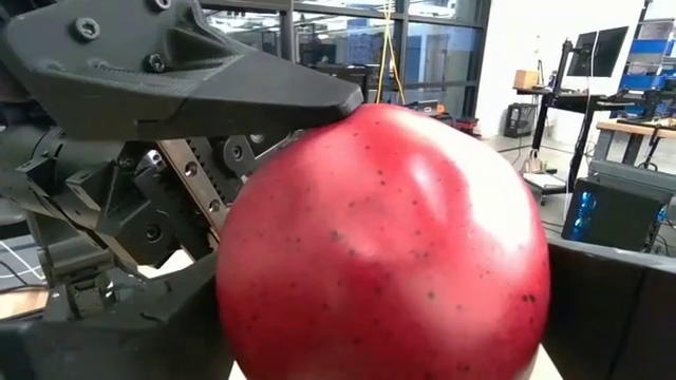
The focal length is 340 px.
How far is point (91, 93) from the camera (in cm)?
8.8
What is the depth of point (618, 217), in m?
2.263
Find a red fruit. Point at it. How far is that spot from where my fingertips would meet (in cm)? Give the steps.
Where the fingertips would meet: pixel (378, 247), depth ≈ 10.9 cm
Red fruit: pixel (383, 276), depth ≈ 6.1 cm
Ahead = object depth - fingertip depth = 6.1 - 10.9 = -4.8 cm
Right of the fingertips ≈ -0.4 cm
Down from the fingertips ≈ -0.3 cm
Straight-line distance = sqrt(ahead^2 + right^2 + down^2) = sqrt((-4.8)^2 + (-0.4)^2 + (-0.3)^2) = 4.8 cm
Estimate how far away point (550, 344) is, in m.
0.078
